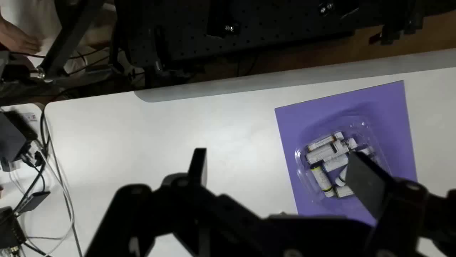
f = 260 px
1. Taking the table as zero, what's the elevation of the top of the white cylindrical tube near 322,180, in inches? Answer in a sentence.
The top of the white cylindrical tube near 322,180 is 1.2 in above the table.
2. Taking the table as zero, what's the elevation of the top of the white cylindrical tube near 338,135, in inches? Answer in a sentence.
Measured up from the table, the highest point of the white cylindrical tube near 338,135 is at 1.2 in.
